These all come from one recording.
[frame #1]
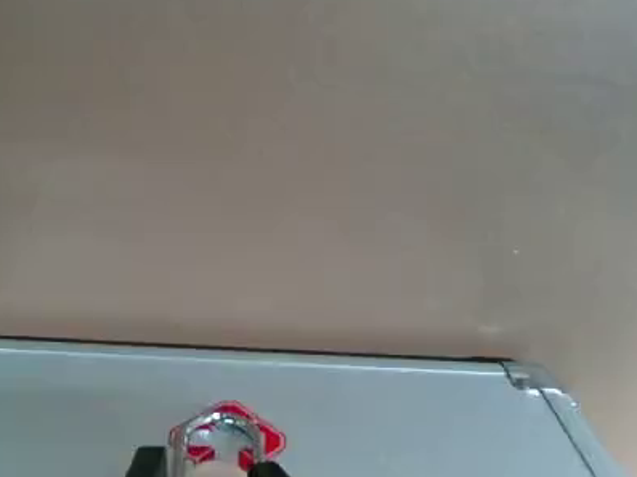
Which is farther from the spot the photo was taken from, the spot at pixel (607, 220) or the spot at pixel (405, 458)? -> The spot at pixel (607, 220) is deeper.
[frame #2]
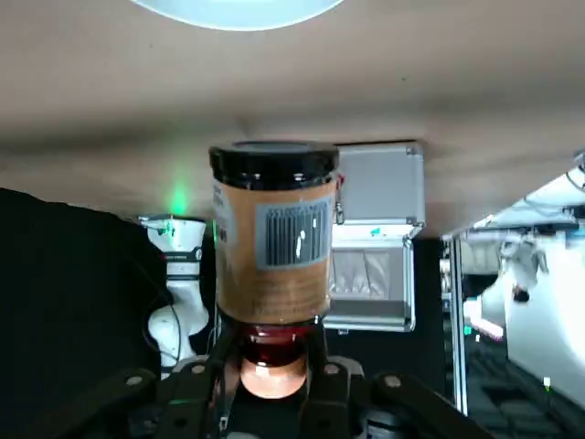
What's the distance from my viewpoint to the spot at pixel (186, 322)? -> Estimated at 1143 millimetres.
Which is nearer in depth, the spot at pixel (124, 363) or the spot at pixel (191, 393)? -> Going with the spot at pixel (191, 393).
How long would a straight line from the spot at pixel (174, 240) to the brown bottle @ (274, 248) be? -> Somewhere around 1145 millimetres.
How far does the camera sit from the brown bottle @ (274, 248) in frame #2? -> The depth is 110 millimetres.
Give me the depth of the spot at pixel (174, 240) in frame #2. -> Roughly 1183 millimetres.
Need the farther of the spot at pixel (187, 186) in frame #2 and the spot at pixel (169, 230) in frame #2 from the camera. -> Looks like the spot at pixel (169, 230) in frame #2.
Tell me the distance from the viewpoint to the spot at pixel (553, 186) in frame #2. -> 720 millimetres or so.
